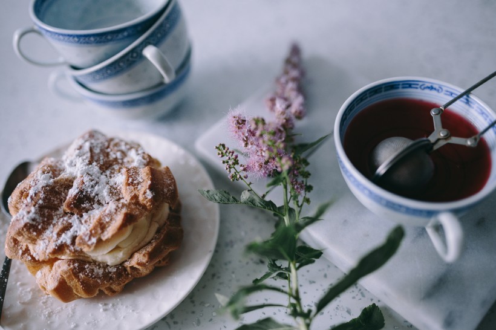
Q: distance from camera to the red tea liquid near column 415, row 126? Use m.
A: Looks like 0.344 m.
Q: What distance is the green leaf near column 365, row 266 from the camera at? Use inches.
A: That's 11.1 in.
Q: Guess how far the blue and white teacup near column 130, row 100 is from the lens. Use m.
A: Maybe 0.410 m.
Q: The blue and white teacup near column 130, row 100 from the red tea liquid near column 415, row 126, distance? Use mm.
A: Roughly 205 mm in a straight line.
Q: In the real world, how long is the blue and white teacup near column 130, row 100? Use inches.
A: It measures roughly 4.0 in.
